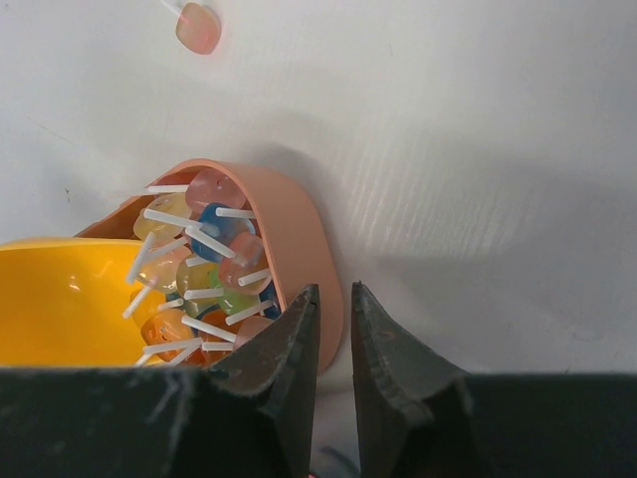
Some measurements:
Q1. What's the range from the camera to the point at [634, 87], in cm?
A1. About 11.8cm

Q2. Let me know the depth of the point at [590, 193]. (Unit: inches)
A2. About 5.0in

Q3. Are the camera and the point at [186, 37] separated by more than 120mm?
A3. Yes

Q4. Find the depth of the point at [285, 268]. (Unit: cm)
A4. About 14.8cm

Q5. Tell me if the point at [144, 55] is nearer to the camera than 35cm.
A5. Yes

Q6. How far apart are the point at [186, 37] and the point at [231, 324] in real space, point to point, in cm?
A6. About 15.1cm

